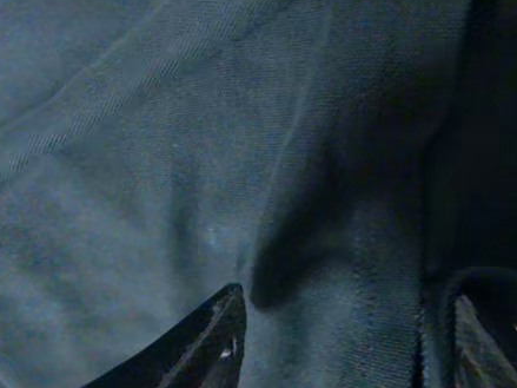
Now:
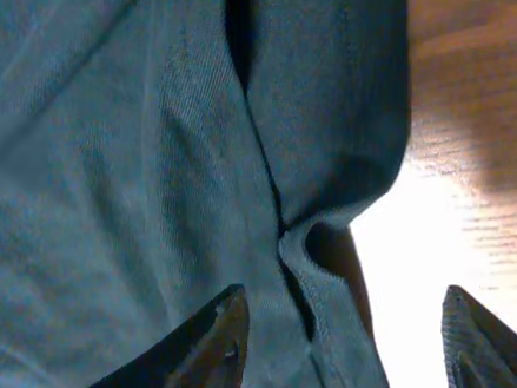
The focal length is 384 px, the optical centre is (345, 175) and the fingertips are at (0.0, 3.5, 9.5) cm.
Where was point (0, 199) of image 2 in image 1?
[49, 196]
